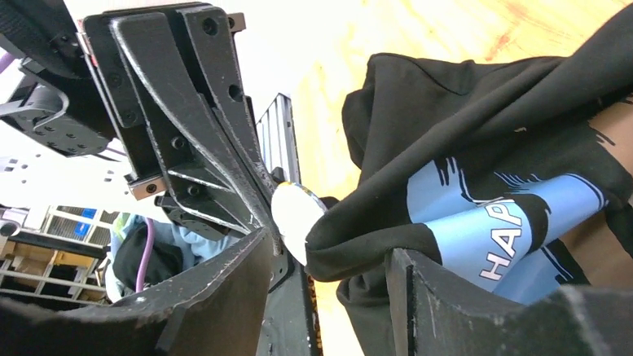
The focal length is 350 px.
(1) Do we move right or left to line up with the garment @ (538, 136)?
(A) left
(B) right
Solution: B
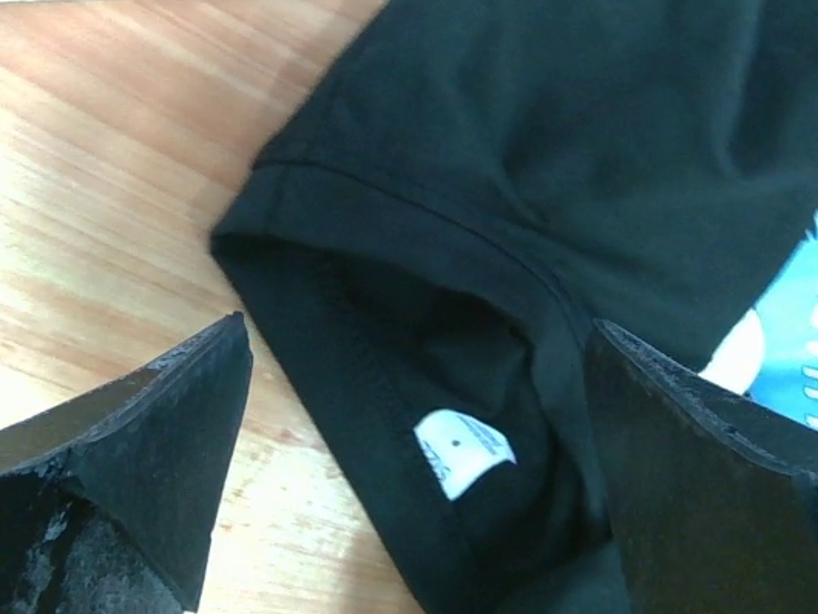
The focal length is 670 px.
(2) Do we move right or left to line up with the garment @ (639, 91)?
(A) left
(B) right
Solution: B
